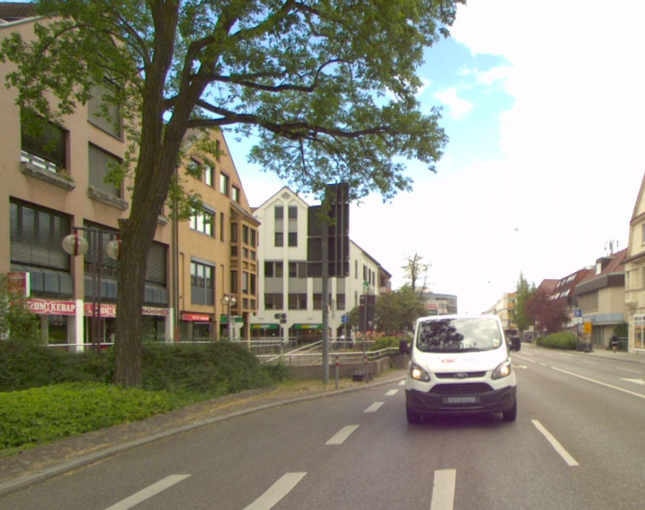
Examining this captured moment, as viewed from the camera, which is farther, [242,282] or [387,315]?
[387,315]

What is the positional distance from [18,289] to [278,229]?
36.0 metres

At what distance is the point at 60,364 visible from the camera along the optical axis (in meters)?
12.8

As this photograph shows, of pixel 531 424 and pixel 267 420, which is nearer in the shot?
pixel 531 424

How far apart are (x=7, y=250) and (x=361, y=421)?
51.0 ft

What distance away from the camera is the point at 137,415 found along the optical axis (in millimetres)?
8998

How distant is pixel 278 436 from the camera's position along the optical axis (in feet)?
27.8

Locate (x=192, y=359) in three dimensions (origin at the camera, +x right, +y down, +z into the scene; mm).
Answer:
(-3299, 2889, 14295)

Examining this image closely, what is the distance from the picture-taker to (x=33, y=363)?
486 inches

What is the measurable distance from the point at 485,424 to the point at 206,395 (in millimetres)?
7342

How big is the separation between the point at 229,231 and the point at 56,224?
13681mm

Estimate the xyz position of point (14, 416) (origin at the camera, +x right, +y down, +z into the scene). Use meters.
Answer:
(-4.26, 2.42, 8.19)

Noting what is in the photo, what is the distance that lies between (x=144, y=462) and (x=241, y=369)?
6950mm

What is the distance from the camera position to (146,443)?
8166 millimetres

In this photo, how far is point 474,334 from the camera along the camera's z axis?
9.39m

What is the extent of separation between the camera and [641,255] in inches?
1193

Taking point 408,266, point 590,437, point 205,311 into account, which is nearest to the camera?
point 590,437

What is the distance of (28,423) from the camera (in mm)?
7935

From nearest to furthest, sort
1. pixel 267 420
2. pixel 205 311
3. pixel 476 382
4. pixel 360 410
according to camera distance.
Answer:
pixel 476 382, pixel 267 420, pixel 360 410, pixel 205 311

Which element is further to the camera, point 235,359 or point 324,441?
point 235,359

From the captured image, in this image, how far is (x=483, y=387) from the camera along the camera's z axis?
7365 mm

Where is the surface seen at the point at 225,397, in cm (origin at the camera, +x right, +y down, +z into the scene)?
(-227, 360, 1284)

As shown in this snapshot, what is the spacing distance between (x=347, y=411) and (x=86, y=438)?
4.86 meters
